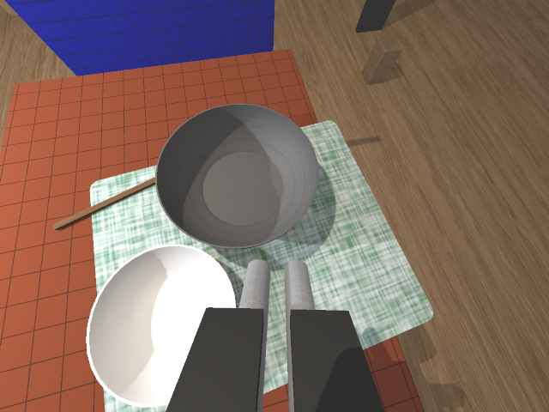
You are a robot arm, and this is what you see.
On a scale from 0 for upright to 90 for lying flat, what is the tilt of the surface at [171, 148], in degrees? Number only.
8
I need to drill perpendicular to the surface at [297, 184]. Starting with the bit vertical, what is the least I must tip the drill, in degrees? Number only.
45
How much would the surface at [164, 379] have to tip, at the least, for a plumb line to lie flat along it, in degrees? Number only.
50
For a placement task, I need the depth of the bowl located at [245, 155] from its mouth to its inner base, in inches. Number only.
2.5
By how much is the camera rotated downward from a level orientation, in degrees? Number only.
71
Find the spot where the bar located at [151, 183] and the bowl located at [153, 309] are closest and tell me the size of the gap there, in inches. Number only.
4.4
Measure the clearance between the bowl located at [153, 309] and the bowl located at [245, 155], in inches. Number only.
0.7
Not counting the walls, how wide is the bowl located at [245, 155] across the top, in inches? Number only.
8.5
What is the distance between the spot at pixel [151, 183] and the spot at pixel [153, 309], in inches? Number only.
7.5
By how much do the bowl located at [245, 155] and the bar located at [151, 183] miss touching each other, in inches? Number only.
1.8
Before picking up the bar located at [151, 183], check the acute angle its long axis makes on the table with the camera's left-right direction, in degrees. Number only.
31
